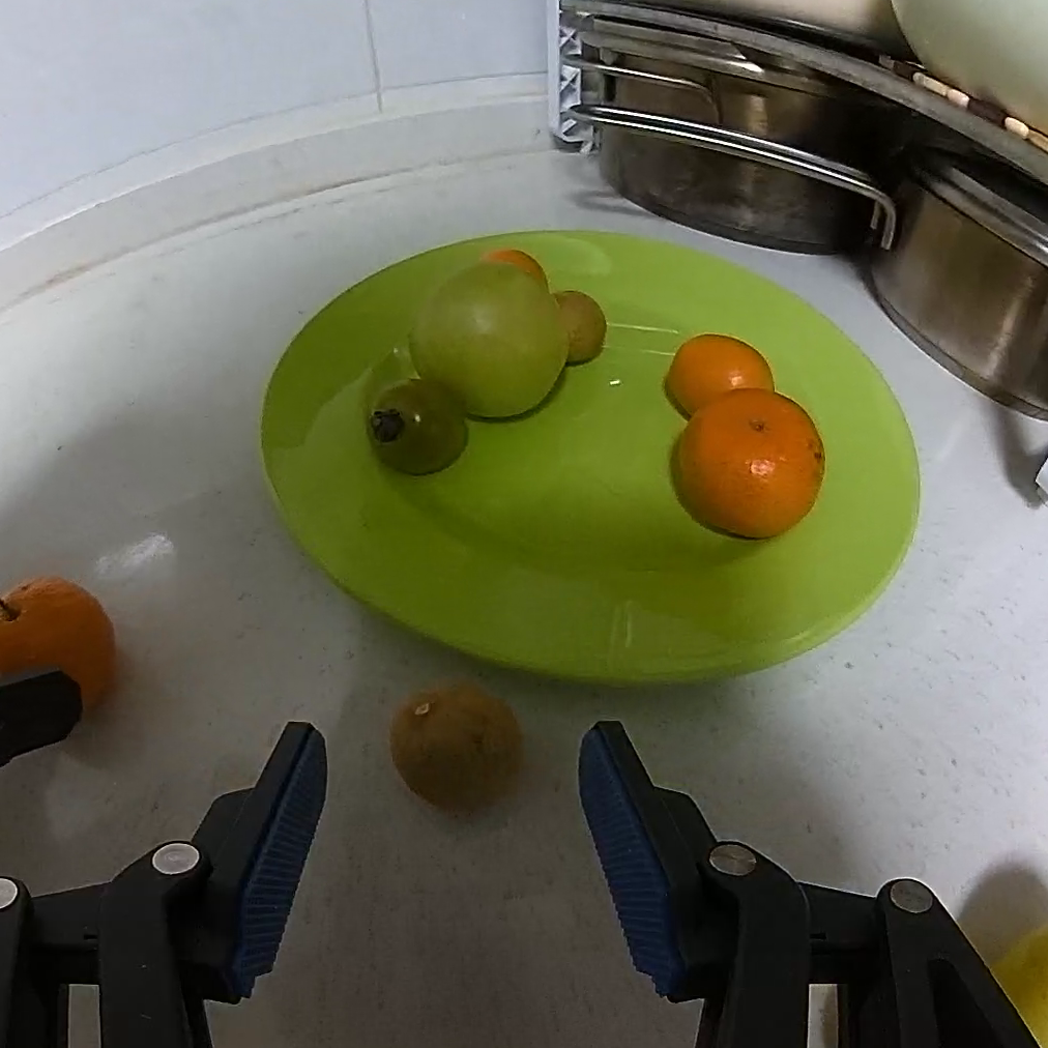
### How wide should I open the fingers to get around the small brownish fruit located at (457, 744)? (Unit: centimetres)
Around 2.7 centimetres across.

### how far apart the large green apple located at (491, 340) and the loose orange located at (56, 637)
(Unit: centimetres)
Close to 14.4 centimetres.

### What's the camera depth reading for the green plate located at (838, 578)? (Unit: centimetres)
14.5 centimetres or so.

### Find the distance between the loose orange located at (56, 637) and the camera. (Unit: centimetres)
13.9 centimetres, roughly.

